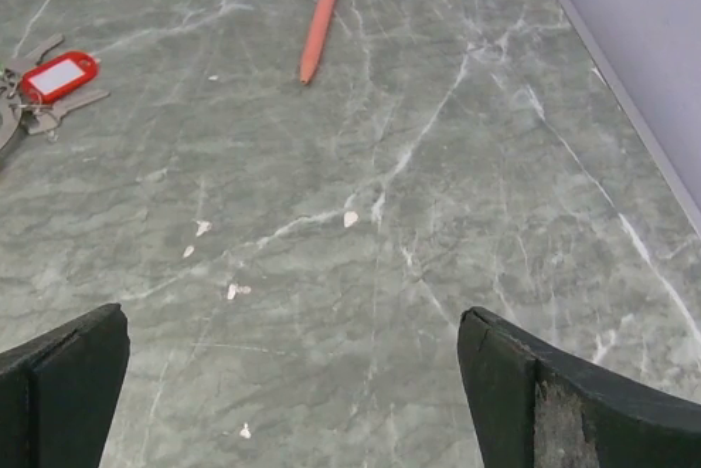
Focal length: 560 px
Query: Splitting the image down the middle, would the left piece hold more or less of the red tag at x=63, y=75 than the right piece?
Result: More.
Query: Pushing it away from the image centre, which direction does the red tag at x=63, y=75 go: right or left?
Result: Left.
